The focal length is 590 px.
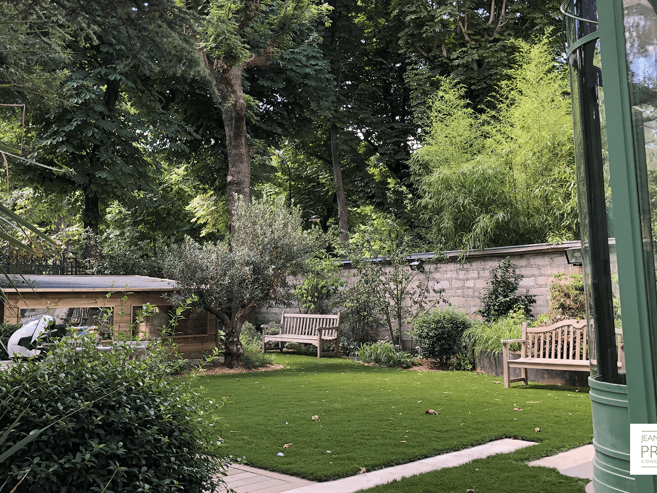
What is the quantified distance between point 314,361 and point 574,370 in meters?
6.18

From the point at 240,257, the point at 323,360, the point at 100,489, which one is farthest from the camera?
the point at 323,360

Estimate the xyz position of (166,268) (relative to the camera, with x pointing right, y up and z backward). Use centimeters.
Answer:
(-308, -42, -1117)

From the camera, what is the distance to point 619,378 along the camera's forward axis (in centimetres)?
314

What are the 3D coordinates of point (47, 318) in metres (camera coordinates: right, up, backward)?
(-1.55, -0.40, -3.21)

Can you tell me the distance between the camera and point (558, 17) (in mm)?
17126

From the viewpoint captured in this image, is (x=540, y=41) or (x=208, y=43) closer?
(x=208, y=43)

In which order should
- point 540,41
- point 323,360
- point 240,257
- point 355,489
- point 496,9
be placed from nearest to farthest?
point 355,489, point 240,257, point 323,360, point 540,41, point 496,9

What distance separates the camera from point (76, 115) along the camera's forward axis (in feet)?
45.1

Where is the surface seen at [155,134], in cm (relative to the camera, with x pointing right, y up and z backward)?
(-483, 312, -1644)

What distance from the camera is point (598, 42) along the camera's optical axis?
3224mm

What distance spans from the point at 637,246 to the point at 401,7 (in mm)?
18320

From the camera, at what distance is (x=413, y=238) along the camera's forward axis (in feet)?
48.1

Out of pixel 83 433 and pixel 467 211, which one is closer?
pixel 83 433

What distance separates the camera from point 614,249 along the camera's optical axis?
3.03 metres

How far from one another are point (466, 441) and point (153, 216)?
53.6 ft

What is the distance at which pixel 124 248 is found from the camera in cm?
1645

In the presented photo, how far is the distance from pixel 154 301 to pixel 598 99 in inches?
384

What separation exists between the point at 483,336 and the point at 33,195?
1271 centimetres

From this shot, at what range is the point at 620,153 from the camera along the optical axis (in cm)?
258

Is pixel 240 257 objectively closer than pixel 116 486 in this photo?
No

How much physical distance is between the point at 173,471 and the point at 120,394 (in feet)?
1.51

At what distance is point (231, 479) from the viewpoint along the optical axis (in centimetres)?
441
